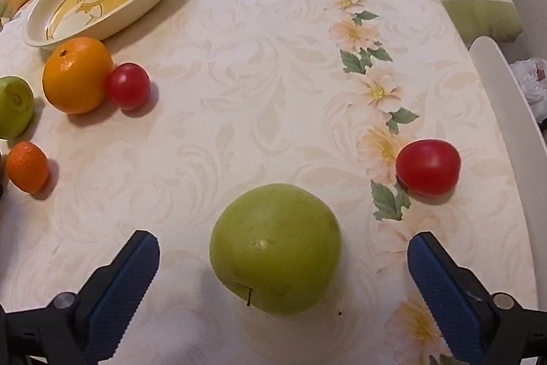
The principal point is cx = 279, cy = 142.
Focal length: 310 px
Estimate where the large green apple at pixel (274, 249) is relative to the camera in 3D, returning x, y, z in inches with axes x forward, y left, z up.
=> (4.1, 0.1, -1.4)
